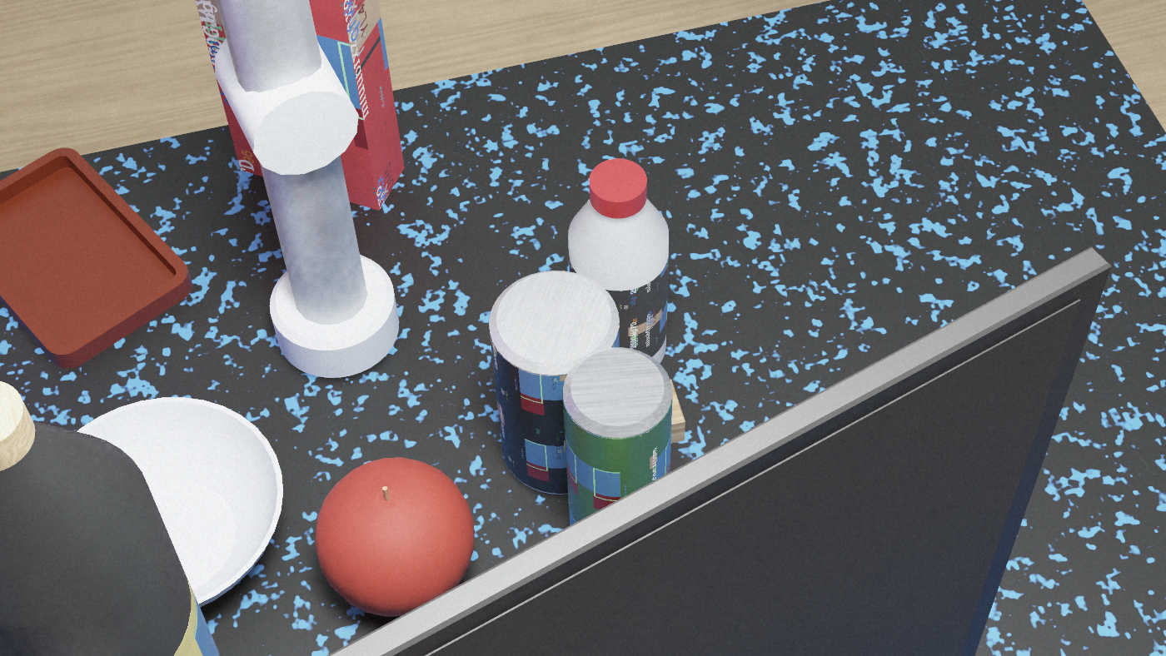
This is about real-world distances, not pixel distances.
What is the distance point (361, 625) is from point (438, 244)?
0.259m

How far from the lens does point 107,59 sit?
2.125 metres

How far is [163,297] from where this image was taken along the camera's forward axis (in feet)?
3.419

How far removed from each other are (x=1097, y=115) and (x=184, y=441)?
1.982ft

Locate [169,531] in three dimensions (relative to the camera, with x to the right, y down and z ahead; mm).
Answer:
(-224, 110, 956)

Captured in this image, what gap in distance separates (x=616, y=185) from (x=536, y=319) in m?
0.083

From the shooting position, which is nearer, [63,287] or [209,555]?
[209,555]

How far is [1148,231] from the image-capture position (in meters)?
1.070

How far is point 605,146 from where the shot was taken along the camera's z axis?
1121 millimetres

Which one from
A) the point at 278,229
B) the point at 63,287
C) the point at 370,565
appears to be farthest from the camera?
the point at 63,287

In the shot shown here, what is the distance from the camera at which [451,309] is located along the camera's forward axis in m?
1.047

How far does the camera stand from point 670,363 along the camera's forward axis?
3.346 feet

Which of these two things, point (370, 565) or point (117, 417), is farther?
point (117, 417)

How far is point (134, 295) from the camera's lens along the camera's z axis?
1055 millimetres

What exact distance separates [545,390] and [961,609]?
323 mm

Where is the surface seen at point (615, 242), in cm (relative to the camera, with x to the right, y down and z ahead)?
(1.7, -4.5, 92.3)

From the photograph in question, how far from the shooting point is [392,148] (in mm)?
1085
